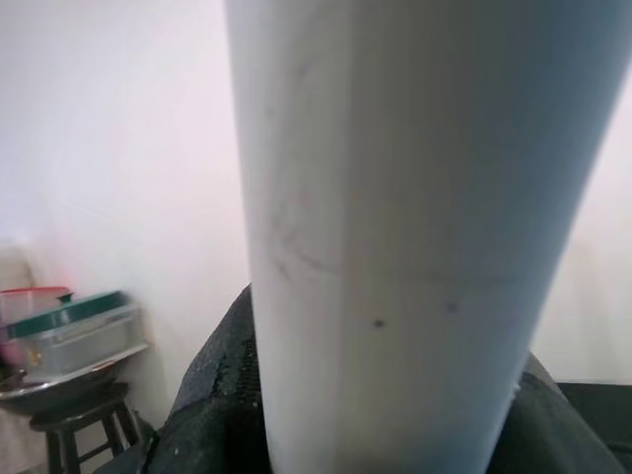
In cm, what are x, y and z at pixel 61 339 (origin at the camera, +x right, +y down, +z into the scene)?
(-62.8, 24.6, 99.0)

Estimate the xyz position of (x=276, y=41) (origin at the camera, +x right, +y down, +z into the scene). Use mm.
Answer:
(-5, -24, 49)

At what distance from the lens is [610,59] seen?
0.159 ft

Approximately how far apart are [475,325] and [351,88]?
0.036 m

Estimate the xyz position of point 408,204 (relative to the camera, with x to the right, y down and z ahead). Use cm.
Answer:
(1.1, -0.4, 5.0)

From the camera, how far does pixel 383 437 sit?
61mm

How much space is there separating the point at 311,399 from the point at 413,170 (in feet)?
0.123

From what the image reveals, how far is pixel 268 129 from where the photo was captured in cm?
5.3

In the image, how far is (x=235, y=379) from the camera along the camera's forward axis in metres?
0.066

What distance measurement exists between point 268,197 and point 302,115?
0.48 inches

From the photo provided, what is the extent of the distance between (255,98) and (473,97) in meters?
0.027

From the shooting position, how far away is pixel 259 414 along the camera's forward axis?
6.5cm

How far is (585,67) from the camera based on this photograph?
46mm

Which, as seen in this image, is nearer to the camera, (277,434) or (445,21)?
(445,21)

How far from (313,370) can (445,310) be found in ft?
0.070

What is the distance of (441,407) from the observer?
6.0cm

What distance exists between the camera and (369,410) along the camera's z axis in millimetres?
60

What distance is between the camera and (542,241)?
56 mm

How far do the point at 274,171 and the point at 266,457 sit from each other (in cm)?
4.5
